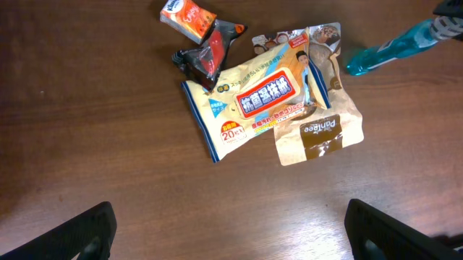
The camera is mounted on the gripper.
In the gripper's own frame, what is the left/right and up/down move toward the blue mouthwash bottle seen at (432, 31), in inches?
right: 10.1 and up: 2.2
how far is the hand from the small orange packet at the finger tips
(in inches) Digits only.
13.4
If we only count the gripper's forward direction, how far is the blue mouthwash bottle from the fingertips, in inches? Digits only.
9.9
